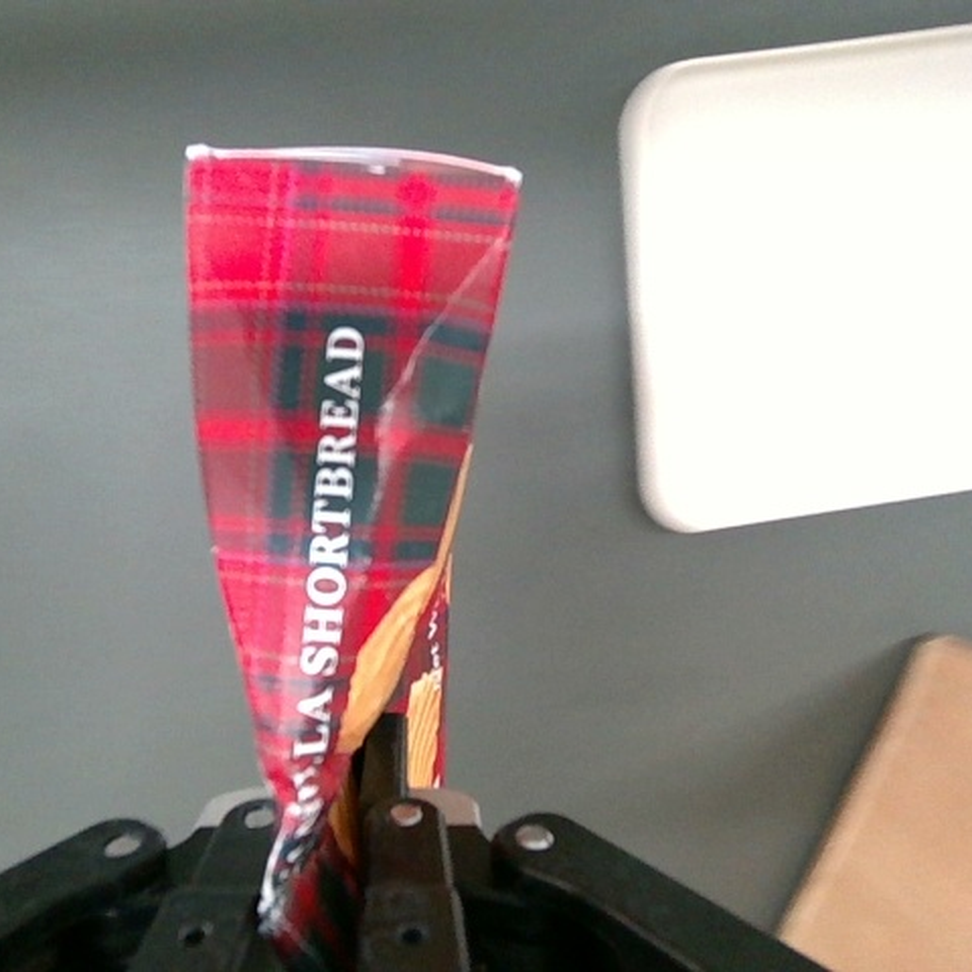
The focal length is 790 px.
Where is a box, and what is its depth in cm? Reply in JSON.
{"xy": [349, 444], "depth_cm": 9.6}
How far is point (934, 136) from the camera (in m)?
0.449
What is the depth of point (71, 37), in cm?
40.2
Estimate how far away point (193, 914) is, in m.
0.088
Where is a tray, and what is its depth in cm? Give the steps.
Pixel: (843, 282)
Edge pixels: (829, 42), (855, 507)
Apparent span = sqrt((855 - 829)**2 + (507 - 42)**2) = 466 px
Physical span ~ 27.3 cm
Depth = focal length * physical span / apparent span = 790 * 27.3 / 466 = 46.3 cm
